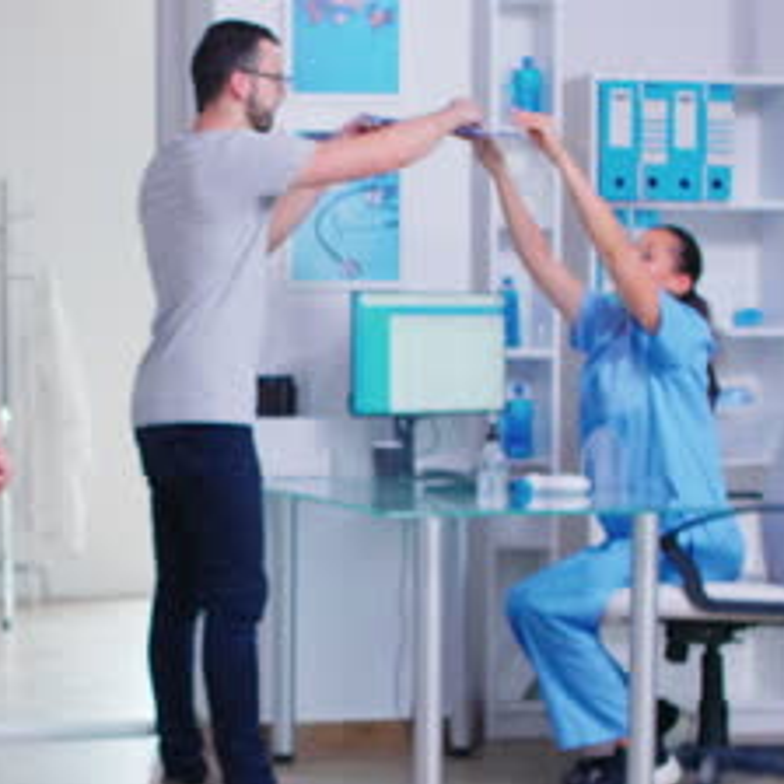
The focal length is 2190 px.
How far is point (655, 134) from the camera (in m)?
6.004
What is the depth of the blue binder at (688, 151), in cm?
602.3
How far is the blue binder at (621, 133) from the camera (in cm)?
598.8
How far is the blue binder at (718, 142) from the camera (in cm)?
605.1
